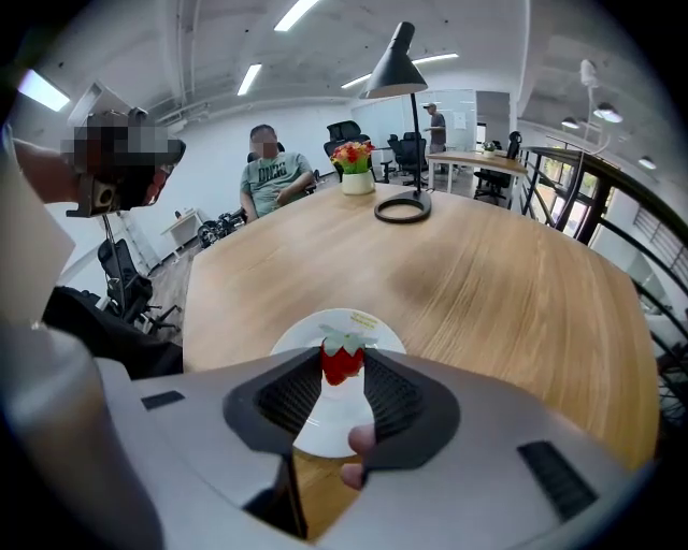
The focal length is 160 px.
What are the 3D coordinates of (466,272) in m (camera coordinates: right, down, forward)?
(0.185, 0.002, 0.214)

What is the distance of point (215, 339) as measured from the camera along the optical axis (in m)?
0.202

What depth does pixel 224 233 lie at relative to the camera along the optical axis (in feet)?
9.265

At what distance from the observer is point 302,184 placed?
1.074 meters

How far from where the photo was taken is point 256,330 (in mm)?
206

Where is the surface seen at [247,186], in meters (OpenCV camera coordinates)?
(-0.760, -0.665, 1.072)

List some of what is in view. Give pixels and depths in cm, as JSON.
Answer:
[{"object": "strawberry", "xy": [342, 362], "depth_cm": 10.5}, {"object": "plate", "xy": [302, 336], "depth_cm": 17.8}]

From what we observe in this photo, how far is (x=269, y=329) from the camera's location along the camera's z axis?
205 mm

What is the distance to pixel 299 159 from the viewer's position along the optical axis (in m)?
1.095

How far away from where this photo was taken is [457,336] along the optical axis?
0.150 metres

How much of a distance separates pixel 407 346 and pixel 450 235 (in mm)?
248

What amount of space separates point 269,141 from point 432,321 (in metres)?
1.487

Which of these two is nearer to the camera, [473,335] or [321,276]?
[473,335]

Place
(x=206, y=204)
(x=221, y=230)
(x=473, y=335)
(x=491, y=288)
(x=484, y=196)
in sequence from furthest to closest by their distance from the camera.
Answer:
(x=206, y=204) → (x=221, y=230) → (x=484, y=196) → (x=491, y=288) → (x=473, y=335)

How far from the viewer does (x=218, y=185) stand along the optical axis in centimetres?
346.4

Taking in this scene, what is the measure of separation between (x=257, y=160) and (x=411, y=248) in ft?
4.674

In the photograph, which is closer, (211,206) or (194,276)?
(194,276)

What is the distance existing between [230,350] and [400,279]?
0.265 metres
